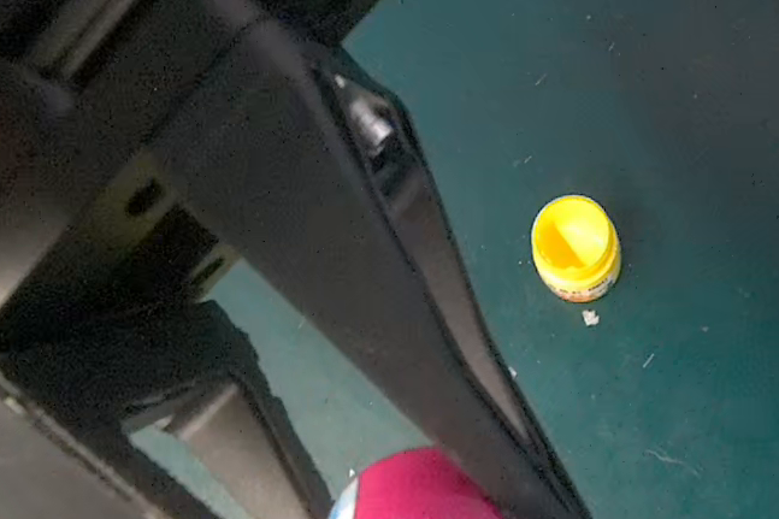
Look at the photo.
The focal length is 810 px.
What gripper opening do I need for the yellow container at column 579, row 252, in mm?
~33 mm
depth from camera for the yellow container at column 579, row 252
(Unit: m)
~0.315 m
